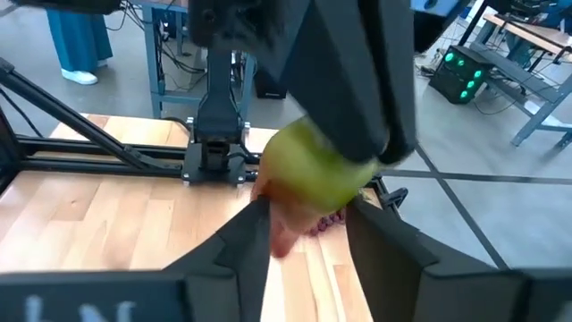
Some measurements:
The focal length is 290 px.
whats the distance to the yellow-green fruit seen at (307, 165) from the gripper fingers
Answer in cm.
2.8 centimetres.
